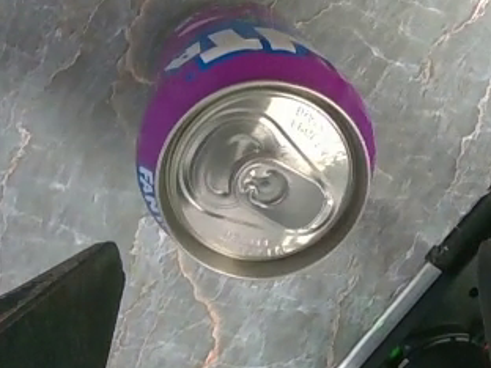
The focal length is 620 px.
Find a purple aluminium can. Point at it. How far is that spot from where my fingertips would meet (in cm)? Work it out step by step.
Where the fingertips would meet: at (295, 251), depth ≈ 14.9 cm
Purple aluminium can: at (251, 158), depth ≈ 14.9 cm
Ahead = object depth - fingertip depth = 14.9 - 14.9 = 0.0 cm
Right of the fingertips ≈ -1.1 cm
Down from the fingertips ≈ -2.3 cm
Distance = sqrt(ahead^2 + right^2 + down^2) = sqrt(0.0^2 + (-1.1)^2 + (-2.3)^2) = 2.5 cm
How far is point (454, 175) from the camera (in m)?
0.290
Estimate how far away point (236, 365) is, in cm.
30.5
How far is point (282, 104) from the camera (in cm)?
14.7
